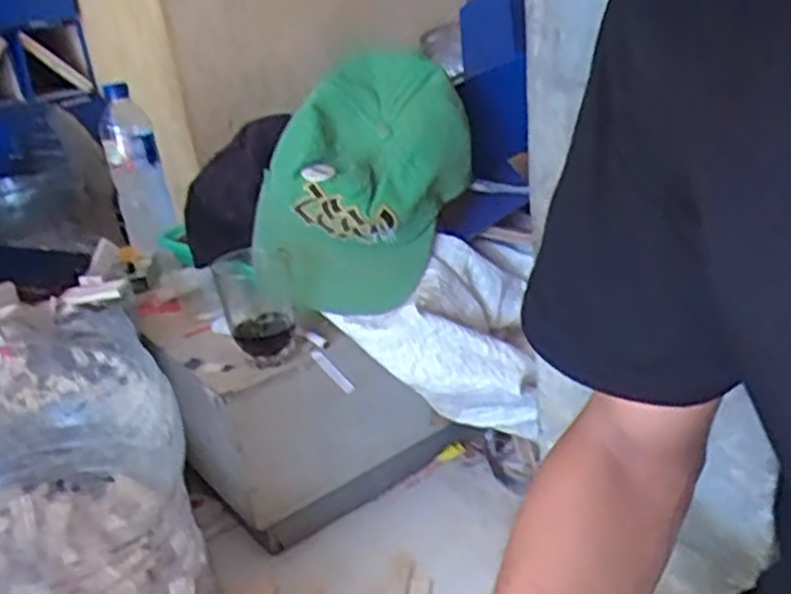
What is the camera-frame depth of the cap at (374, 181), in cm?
79.4
